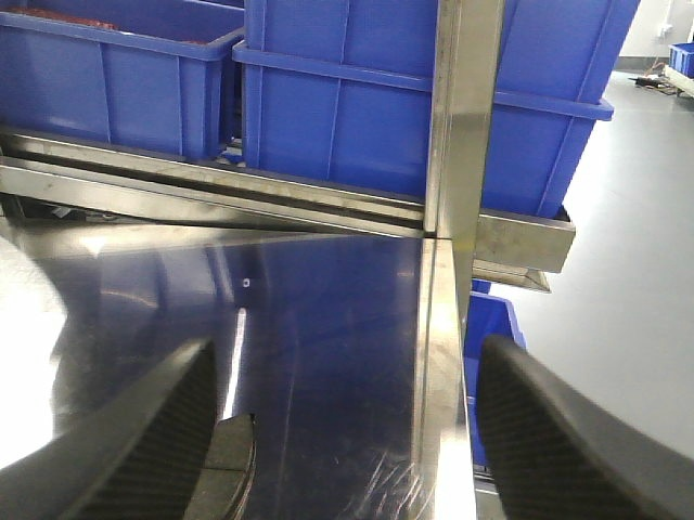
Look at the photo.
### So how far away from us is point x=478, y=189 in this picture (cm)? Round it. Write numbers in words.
Sixty-four centimetres

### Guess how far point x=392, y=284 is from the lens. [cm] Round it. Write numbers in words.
Fifty-nine centimetres

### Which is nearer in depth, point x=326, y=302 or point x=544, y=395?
Point x=544, y=395

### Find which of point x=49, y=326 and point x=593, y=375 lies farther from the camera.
Point x=593, y=375

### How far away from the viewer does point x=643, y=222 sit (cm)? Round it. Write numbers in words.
Two hundred fifty-six centimetres

